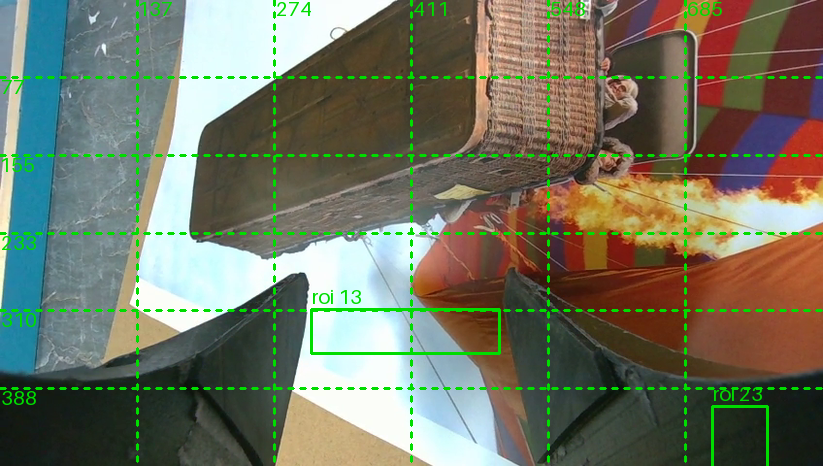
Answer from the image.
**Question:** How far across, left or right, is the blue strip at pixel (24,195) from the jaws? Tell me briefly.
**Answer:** Should be 24 cm to the left.

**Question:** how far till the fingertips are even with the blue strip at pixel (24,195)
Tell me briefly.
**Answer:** 10 cm forward.

